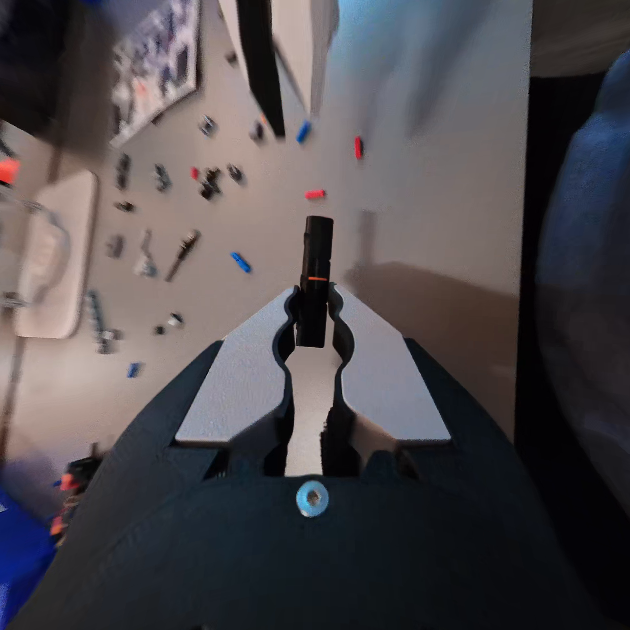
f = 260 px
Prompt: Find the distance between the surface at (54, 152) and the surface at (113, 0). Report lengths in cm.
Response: 23.6 cm

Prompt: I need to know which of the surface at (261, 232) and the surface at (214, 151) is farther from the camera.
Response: the surface at (214, 151)

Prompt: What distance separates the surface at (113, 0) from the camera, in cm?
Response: 38.7 cm

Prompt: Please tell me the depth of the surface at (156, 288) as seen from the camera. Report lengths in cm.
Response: 27.2 cm

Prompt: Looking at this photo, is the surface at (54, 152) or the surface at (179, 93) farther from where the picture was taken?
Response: the surface at (54, 152)

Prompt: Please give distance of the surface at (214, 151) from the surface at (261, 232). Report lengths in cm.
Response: 11.1 cm

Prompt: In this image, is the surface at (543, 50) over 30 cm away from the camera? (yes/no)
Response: yes

